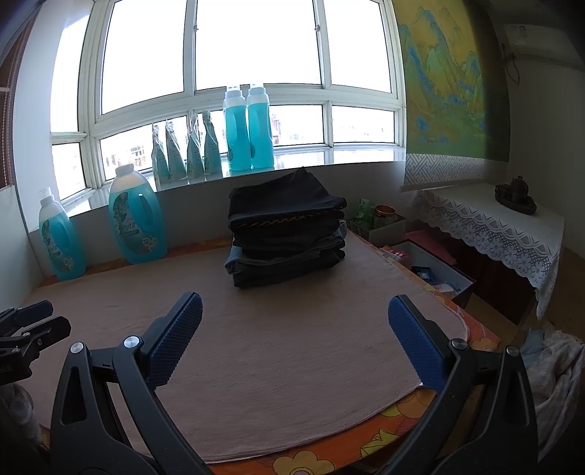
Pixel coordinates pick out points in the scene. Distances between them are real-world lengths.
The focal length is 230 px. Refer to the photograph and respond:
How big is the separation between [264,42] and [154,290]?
1537 mm

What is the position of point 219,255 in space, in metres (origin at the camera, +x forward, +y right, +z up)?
(0.594, -0.202, -0.065)

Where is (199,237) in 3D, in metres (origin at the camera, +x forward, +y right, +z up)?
(0.663, -0.294, -0.019)

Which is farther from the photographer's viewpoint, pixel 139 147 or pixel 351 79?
pixel 351 79

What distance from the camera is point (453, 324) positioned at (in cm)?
30.9

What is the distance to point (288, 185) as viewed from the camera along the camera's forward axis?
57.0 cm

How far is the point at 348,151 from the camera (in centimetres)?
116.1

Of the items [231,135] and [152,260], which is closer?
[152,260]

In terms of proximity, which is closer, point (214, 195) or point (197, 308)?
point (197, 308)

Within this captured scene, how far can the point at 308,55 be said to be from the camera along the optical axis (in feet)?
3.994

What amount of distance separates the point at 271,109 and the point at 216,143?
79.2cm

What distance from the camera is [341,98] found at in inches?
54.11

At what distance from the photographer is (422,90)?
67.2cm

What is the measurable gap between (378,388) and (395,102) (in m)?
1.943

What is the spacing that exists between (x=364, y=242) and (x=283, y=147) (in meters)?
1.021

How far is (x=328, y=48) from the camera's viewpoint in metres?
1.201

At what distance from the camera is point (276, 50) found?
1.143 meters
